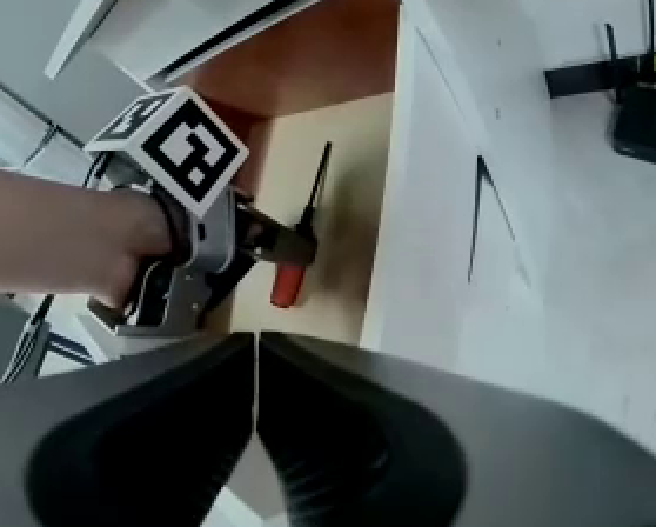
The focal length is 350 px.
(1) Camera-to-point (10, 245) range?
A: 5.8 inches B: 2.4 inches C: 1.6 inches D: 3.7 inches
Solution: A
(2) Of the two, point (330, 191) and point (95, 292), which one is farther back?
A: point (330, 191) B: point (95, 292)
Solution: A
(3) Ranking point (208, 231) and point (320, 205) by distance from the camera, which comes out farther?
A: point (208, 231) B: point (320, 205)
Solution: B
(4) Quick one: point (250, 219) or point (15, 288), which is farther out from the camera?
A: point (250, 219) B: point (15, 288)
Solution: A
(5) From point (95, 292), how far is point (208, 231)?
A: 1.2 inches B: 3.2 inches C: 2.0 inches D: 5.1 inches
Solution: B
